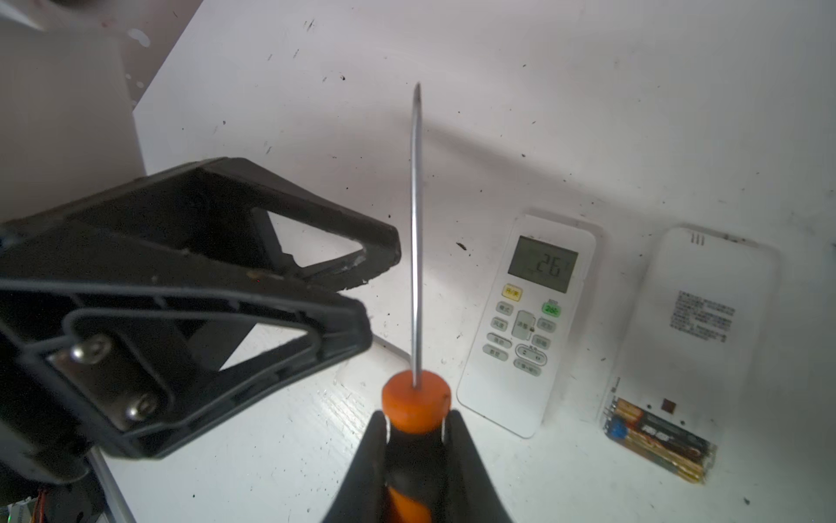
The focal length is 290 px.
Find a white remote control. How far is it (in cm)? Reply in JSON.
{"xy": [506, 382], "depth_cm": 18.9}
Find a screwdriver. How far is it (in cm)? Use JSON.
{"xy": [416, 391], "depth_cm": 8.2}
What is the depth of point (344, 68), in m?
0.315
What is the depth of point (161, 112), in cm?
40.3
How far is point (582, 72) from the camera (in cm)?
23.4
